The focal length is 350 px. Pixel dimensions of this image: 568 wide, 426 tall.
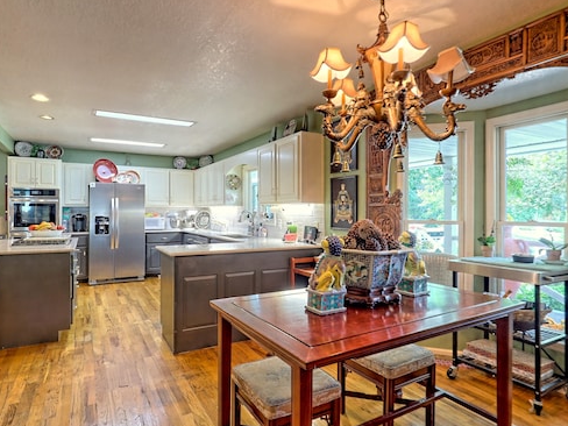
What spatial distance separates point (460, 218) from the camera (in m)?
3.23

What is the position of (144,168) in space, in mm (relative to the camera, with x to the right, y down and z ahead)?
(-2824, -909, 6870)

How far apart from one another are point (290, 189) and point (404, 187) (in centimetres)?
127

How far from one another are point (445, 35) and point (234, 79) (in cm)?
166

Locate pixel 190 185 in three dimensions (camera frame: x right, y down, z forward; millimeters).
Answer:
(-2007, -585, 7291)

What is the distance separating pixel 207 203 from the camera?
671 centimetres

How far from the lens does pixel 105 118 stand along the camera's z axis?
423 cm

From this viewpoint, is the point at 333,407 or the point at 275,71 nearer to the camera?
the point at 333,407

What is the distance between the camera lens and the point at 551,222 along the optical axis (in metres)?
2.77

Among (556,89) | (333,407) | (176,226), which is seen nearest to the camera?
(333,407)

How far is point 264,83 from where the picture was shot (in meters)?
3.14

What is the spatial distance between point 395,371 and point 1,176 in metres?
6.64

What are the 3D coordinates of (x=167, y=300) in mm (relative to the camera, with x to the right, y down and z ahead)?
(-1169, 871, 3409)

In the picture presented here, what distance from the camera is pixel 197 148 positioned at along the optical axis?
6.42 m

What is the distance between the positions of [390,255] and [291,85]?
2104 millimetres

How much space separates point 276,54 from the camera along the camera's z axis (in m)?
2.56

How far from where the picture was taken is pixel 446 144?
10.8 ft

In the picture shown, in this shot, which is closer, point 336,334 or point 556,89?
point 336,334

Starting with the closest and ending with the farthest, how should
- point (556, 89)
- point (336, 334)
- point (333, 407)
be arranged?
point (336, 334) → point (333, 407) → point (556, 89)

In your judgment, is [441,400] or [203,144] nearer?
[441,400]

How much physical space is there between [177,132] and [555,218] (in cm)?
446

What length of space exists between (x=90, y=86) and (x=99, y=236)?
354cm

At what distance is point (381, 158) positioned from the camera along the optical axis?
3281 millimetres
